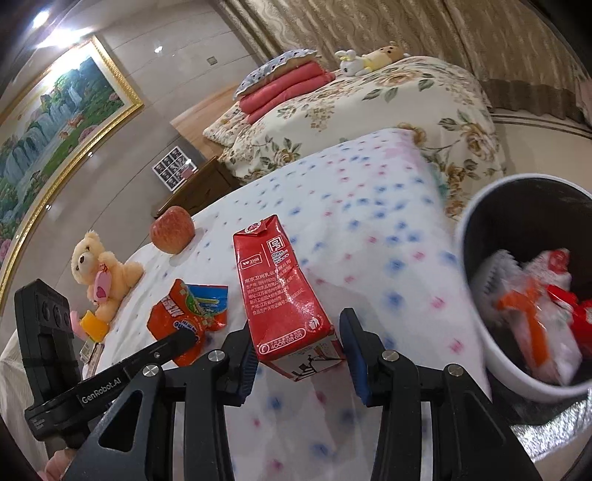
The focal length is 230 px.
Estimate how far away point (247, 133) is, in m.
1.10
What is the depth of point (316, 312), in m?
0.08
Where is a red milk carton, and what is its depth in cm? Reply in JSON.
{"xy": [292, 333], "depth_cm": 7.9}
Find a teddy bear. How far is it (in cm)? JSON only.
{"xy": [128, 278], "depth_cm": 41.2}
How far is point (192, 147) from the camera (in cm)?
129.0
